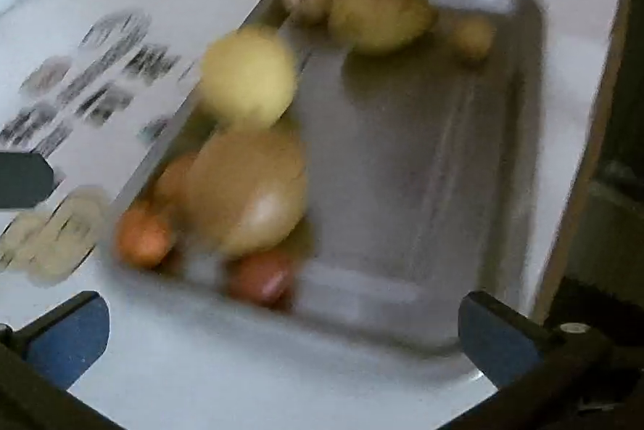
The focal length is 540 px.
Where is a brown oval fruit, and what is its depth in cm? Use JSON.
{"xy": [246, 187], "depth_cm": 23.2}
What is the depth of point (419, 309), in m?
0.229
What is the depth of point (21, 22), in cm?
44.1
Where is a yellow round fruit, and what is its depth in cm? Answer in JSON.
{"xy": [246, 86], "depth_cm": 28.8}
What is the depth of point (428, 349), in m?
0.212
